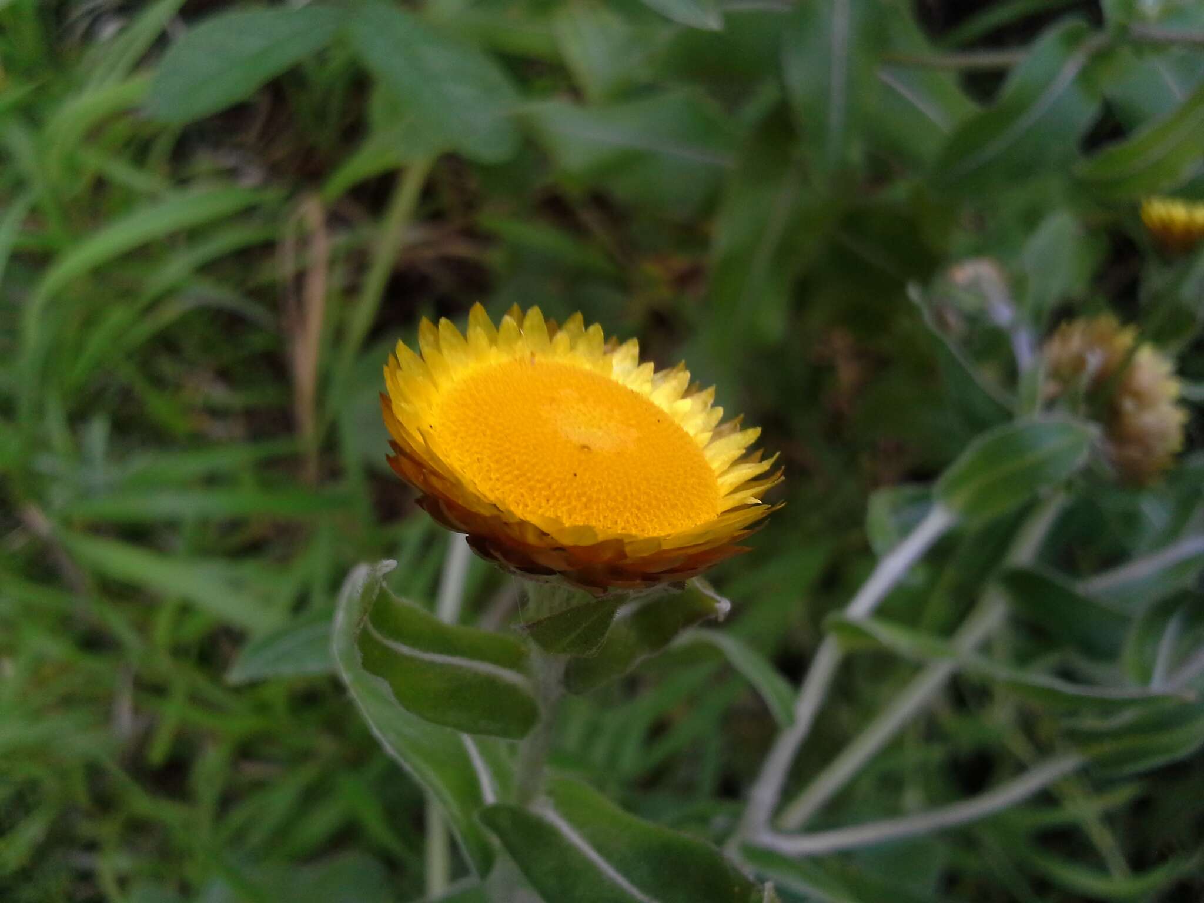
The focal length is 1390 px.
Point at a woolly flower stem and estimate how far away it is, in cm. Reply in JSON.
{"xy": [829, 669], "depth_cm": 17.9}
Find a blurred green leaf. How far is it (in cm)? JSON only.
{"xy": [990, 668], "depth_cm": 17.1}
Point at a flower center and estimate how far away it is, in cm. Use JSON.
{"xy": [573, 450], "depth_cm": 12.8}
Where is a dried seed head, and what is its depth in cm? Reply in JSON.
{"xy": [1119, 393], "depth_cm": 18.9}
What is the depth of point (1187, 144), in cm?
17.6
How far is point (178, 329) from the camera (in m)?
0.248
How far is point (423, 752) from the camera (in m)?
0.149
